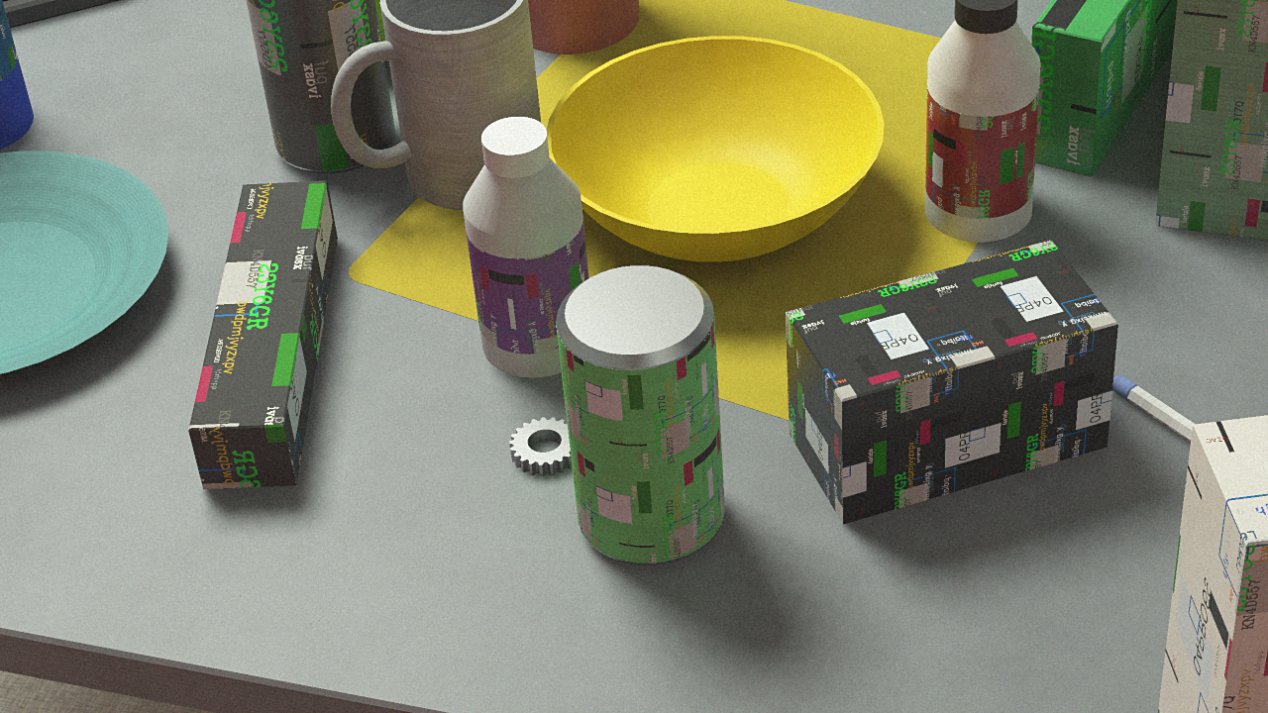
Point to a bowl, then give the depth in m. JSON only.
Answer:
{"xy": [716, 145], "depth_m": 1.266}

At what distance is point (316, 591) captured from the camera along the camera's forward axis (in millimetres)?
1044

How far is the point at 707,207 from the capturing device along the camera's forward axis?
1.230 metres

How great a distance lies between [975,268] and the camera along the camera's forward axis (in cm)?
106.6

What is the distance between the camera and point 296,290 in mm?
1144

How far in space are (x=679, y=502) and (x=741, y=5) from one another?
0.454 metres

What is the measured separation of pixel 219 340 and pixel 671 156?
27.6 centimetres

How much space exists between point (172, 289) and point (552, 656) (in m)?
0.331

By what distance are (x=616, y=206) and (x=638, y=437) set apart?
10.33 inches

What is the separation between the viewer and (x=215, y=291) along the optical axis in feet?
3.969

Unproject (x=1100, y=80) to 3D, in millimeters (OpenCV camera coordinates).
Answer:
(235, -139, 1197)

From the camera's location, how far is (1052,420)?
41.59 inches

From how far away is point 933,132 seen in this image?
117.5cm

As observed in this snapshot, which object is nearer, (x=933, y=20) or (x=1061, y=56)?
(x=1061, y=56)

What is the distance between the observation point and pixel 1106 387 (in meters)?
1.055

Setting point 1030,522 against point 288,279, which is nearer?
point 1030,522

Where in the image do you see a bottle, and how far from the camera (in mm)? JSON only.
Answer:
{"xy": [982, 124], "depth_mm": 1152}

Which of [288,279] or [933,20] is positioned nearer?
[288,279]

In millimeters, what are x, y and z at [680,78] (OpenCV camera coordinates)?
(25, -148, 1267)
